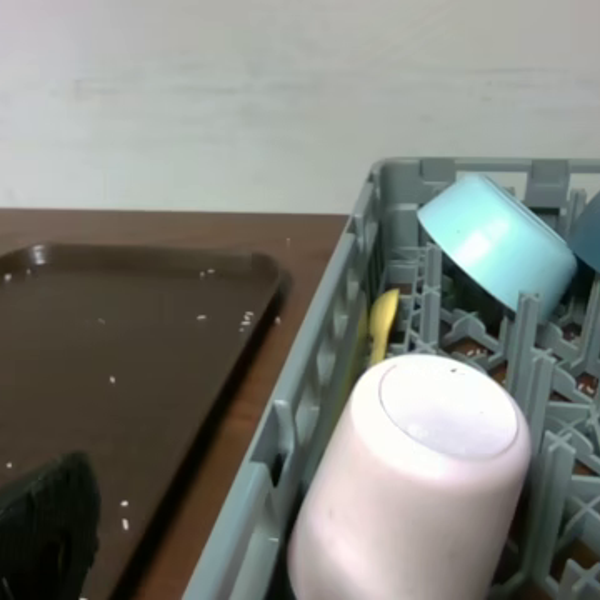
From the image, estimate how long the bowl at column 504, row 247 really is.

approx. 102mm

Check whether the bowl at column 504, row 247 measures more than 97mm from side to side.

no

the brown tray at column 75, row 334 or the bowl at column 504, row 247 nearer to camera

the bowl

